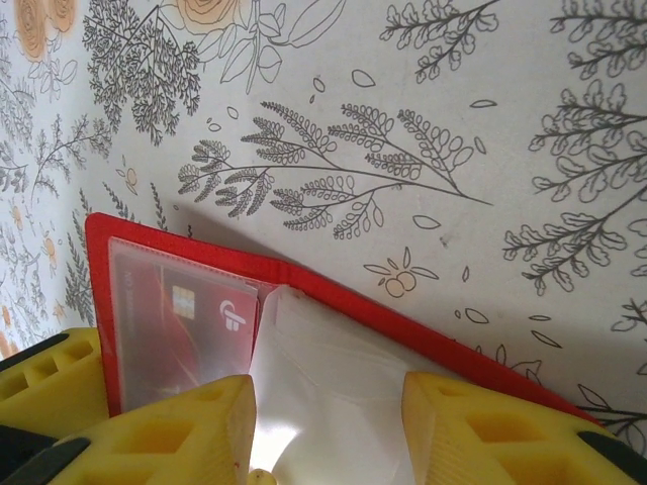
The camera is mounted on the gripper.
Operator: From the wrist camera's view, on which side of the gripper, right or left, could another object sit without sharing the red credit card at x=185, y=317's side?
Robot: Right.
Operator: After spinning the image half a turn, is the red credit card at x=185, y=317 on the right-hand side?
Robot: Yes.
